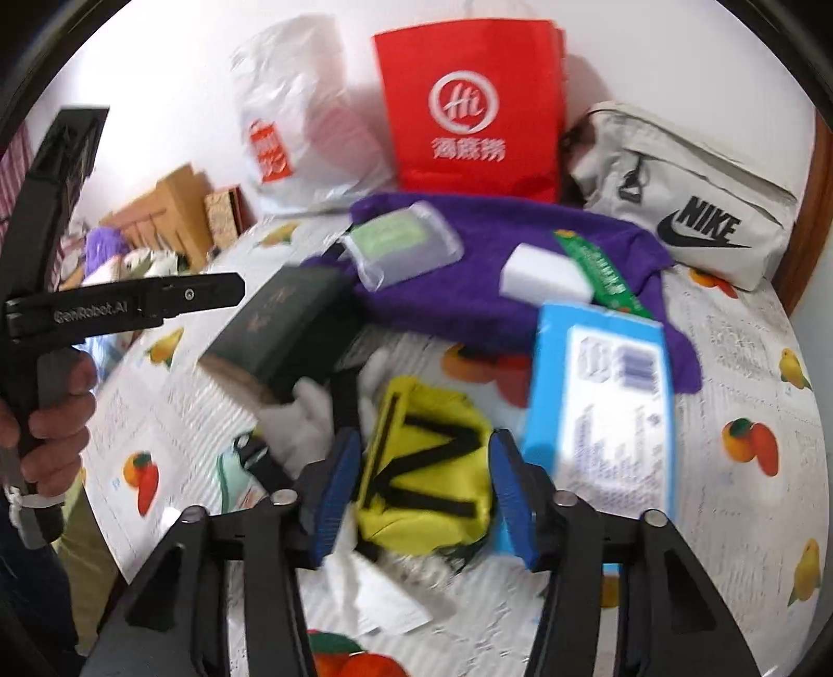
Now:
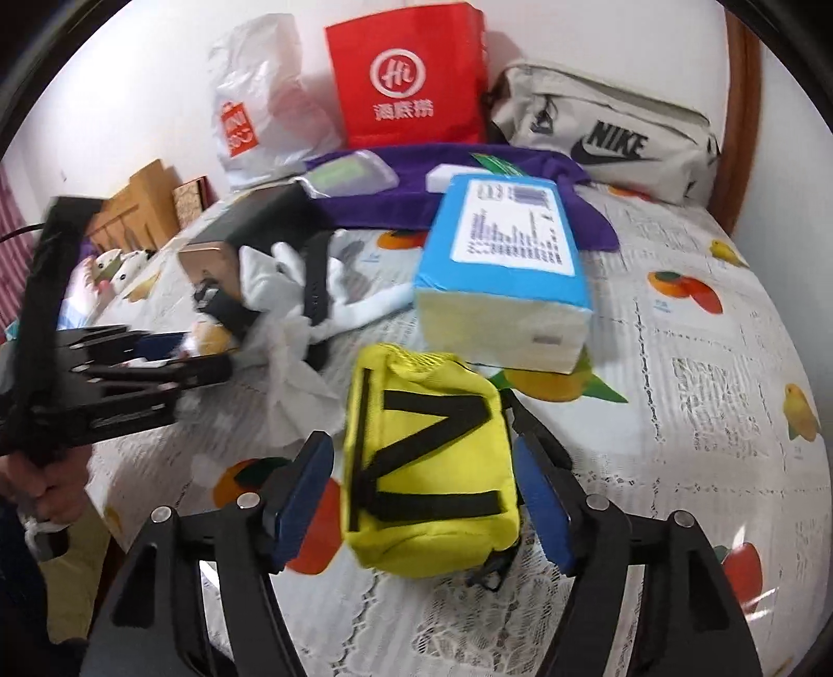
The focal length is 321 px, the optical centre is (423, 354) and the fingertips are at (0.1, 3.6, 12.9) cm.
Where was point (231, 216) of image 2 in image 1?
[263, 322]
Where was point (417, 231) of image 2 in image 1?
[489, 354]
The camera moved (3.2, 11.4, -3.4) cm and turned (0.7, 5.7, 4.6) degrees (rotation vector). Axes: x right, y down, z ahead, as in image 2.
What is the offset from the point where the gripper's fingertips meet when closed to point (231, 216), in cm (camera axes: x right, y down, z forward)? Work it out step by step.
In image 1: (263, 322)
Lens distortion: too large to triangulate
Estimated depth ≈ 23.7 cm
Right of the camera ≈ -17.6 cm
Down from the camera ≈ -12.7 cm
Offset = (right, down, depth) - fingertips = (-17.6, -12.7, 23.7) - (0.1, 3.6, 12.9) = (-17.7, -16.3, 10.8) cm
Would the fingertips close on that exact spot? no
